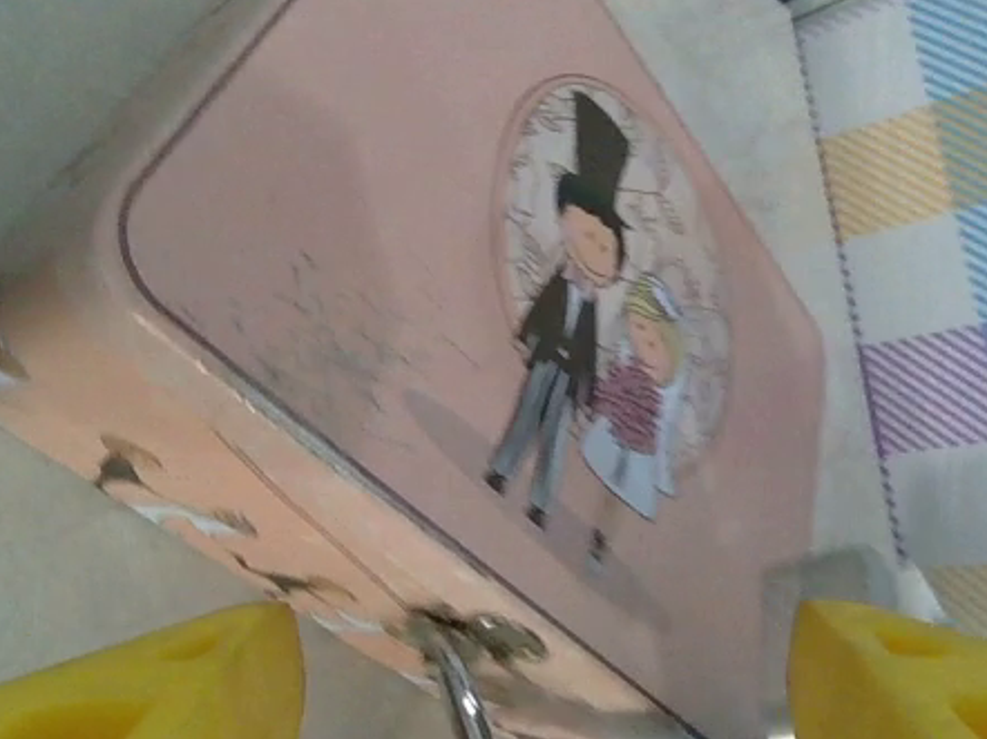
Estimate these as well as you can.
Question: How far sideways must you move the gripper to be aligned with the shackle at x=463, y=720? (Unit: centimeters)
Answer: Left: 1.8 centimeters

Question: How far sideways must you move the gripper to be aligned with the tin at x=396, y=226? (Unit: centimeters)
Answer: Left: 2.9 centimeters

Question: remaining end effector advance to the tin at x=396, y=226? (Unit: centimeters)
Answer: 10.3 centimeters

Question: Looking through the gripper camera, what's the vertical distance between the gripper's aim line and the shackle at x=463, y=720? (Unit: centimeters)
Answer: Down: 10.1 centimeters

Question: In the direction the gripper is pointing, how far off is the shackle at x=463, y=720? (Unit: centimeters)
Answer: 7.4 centimeters

